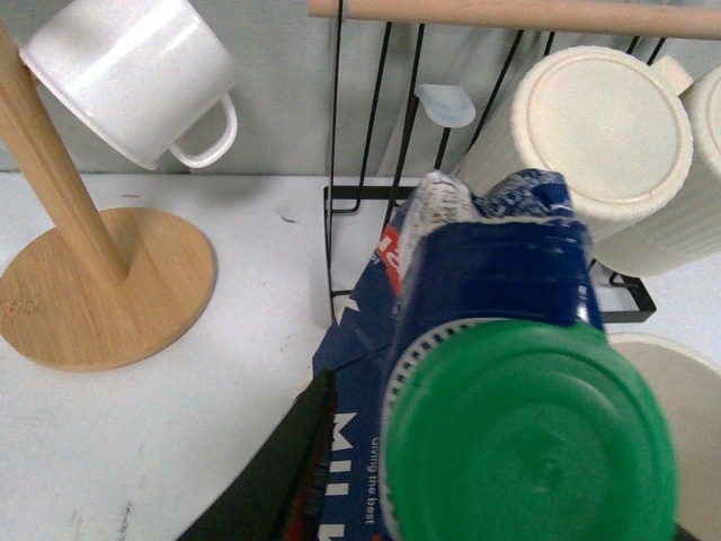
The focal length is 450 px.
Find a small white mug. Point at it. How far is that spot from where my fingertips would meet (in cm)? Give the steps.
Where the fingertips would meet: pixel (399, 372), depth ≈ 10.2 cm
Small white mug: pixel (130, 68), depth ≈ 17.9 cm
Ahead = object depth - fingertip depth = 17.9 - 10.2 = 7.7 cm
Right of the fingertips ≈ -10.1 cm
Down from the fingertips ≈ -10.5 cm
Distance = sqrt(ahead^2 + right^2 + down^2) = sqrt(7.7^2 + (-10.1)^2 + (-10.5)^2) = 16.5 cm
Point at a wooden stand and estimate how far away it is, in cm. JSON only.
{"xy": [103, 283], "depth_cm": 26.5}
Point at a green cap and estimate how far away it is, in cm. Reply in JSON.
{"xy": [530, 441], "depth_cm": 5.4}
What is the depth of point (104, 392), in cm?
24.4
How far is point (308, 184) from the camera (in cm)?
36.8
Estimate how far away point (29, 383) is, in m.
0.244
